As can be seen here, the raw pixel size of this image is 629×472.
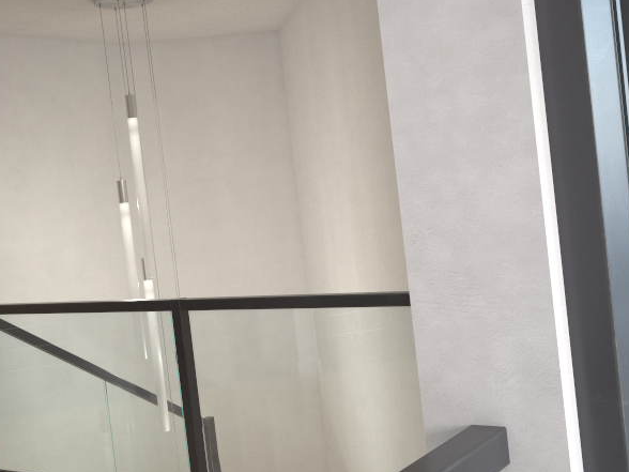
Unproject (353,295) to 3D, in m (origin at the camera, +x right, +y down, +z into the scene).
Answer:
(0.15, 0.23, 3.62)

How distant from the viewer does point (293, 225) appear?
7768mm

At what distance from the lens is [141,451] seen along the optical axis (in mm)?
4388

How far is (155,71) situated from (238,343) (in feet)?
13.3

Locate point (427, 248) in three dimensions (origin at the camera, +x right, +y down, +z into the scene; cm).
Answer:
(15, 2, 128)

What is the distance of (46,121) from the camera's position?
674 centimetres

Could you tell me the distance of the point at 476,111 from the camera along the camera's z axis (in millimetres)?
1218

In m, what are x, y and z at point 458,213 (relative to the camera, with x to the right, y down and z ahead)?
(0.19, -0.03, 1.25)

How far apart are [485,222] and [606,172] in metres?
0.16

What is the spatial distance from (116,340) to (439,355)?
3315 mm

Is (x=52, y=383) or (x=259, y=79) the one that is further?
(x=259, y=79)

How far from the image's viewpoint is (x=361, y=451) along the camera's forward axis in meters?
3.71

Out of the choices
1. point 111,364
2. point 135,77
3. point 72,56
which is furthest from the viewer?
point 135,77

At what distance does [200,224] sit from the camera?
7.62 m

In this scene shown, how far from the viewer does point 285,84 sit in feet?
25.1

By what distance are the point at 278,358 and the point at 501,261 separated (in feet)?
8.95

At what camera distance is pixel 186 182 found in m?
7.59

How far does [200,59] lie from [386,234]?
3.09 meters

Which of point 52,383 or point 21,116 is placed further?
point 21,116

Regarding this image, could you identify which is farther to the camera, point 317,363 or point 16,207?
point 16,207

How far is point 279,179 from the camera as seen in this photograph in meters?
7.73

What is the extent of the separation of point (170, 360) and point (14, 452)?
1290 mm

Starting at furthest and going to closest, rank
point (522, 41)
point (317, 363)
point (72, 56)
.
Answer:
point (72, 56)
point (317, 363)
point (522, 41)
